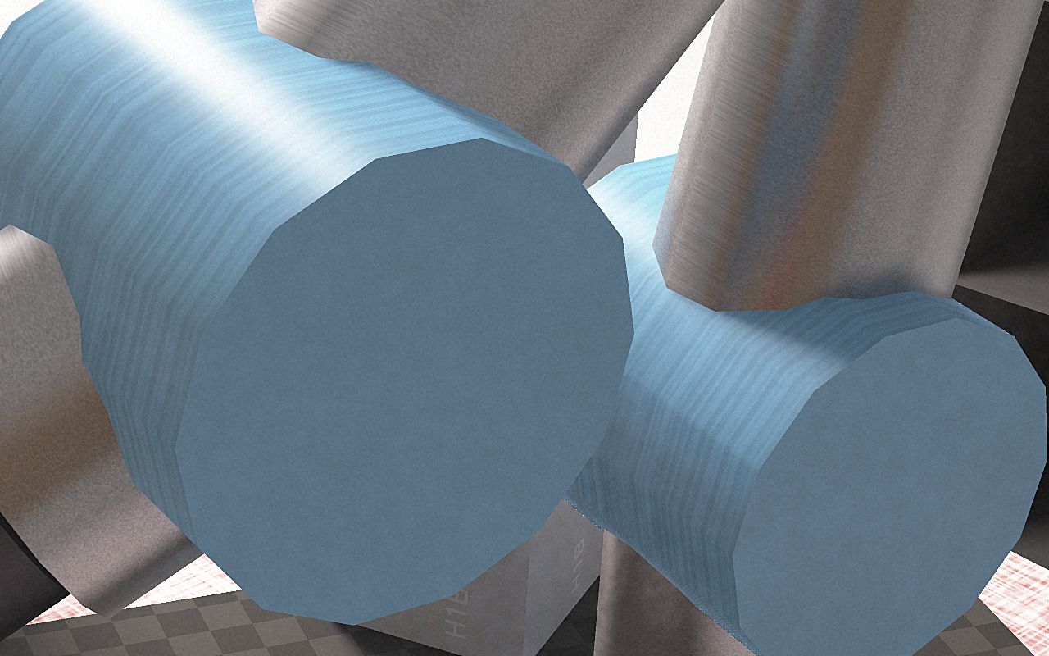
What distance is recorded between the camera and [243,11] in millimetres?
609

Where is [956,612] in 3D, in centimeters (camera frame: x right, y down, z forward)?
(11.8, 7.7, 78.9)

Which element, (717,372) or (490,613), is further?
(490,613)

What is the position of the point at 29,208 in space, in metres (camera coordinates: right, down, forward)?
(-0.101, -0.024, 0.595)

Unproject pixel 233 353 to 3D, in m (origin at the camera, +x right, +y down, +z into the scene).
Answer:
(-0.055, 0.005, 0.547)

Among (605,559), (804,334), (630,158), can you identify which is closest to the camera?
(804,334)

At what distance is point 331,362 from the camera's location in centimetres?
56.1

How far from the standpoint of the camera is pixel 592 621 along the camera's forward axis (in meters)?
1.030

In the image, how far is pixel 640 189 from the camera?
79.8 centimetres

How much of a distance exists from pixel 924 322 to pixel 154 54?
0.231 m

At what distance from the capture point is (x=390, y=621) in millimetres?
1011

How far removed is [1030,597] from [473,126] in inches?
21.61

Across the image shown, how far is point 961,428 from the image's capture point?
0.757 m

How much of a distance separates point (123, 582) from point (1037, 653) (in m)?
0.509

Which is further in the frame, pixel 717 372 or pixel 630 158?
pixel 630 158

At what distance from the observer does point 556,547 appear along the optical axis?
100.1 cm

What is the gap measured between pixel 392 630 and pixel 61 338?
44.9 centimetres

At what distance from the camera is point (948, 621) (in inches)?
31.05

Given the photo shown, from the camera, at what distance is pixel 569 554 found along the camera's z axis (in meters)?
1.016

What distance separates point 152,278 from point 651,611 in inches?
10.75

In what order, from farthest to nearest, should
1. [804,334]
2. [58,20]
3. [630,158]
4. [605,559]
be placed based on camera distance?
1. [630,158]
2. [605,559]
3. [804,334]
4. [58,20]

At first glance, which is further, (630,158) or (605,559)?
(630,158)

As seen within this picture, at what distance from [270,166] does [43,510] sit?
8.6 cm
